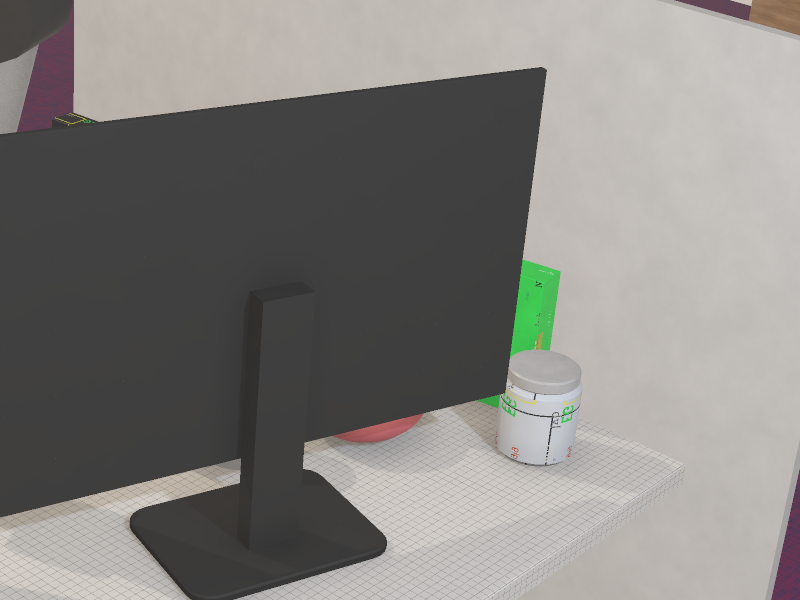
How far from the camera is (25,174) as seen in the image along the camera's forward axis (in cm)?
140.0

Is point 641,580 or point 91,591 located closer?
point 91,591

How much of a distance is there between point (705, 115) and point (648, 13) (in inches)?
5.69

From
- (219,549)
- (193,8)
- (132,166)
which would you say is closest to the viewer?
(132,166)

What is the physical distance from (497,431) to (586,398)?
18.68 inches

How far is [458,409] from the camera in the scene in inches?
78.11

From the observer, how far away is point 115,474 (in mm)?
1577

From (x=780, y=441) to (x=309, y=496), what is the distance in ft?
2.292

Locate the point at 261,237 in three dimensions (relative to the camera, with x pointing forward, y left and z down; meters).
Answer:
(1.557, 0.126, -0.057)

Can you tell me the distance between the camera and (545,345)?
6.440 feet

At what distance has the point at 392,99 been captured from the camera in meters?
1.575

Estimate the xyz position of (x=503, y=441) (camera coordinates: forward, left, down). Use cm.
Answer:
(188.6, -11.4, 15.6)

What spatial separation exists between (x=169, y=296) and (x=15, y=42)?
259 mm

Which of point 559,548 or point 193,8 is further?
point 193,8

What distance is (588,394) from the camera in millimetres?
2344

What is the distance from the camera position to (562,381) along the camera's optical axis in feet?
6.048

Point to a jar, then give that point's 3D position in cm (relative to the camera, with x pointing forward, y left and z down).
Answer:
(539, 408), at (184.5, -15.0, 11.7)

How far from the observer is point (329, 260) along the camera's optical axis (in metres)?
1.612
